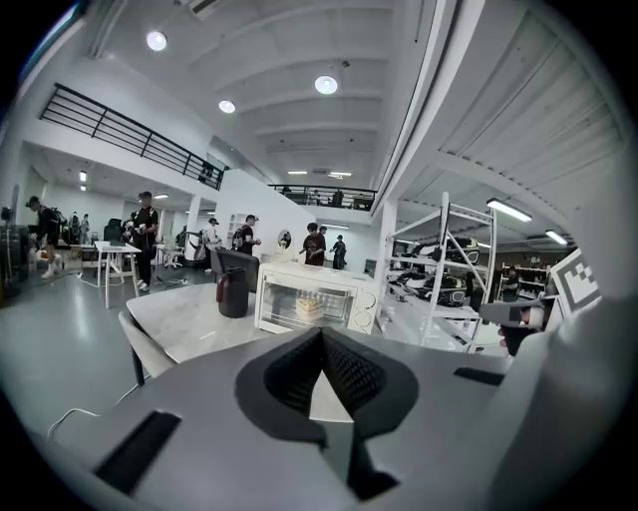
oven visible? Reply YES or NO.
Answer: YES
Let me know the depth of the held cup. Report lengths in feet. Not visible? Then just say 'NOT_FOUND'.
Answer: NOT_FOUND
